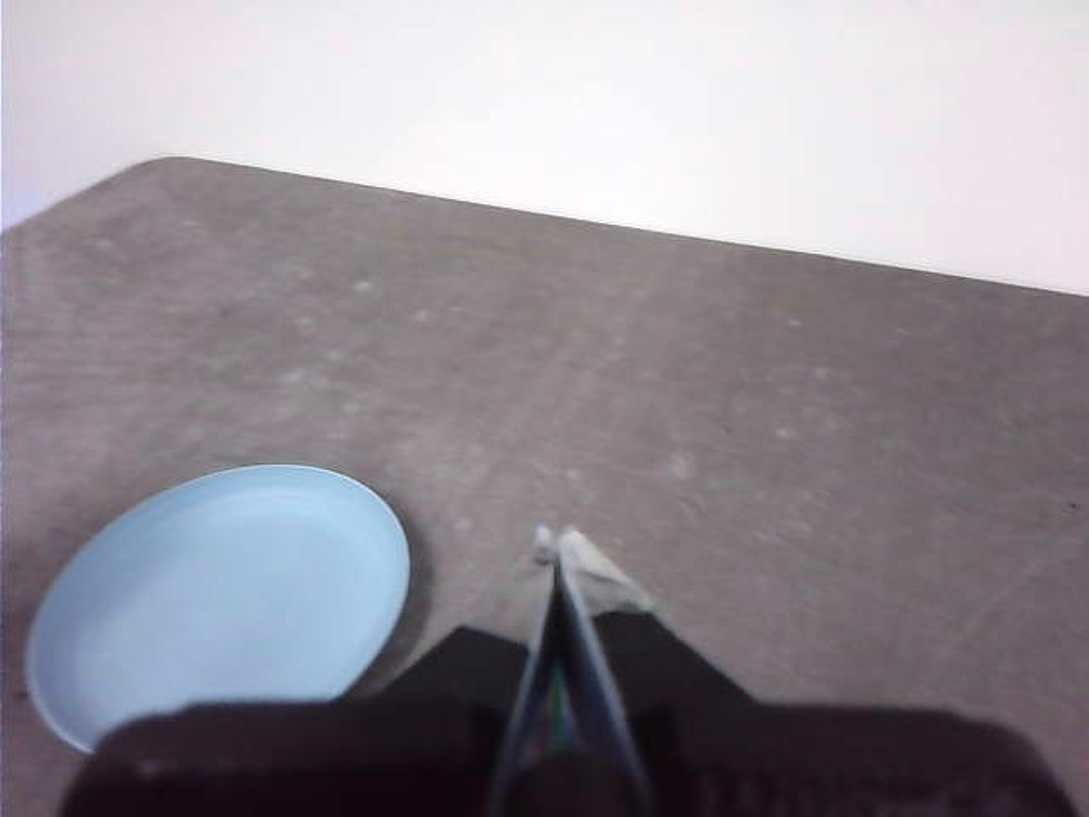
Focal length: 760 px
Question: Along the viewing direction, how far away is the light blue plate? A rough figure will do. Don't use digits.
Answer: four hundred sixty-three millimetres

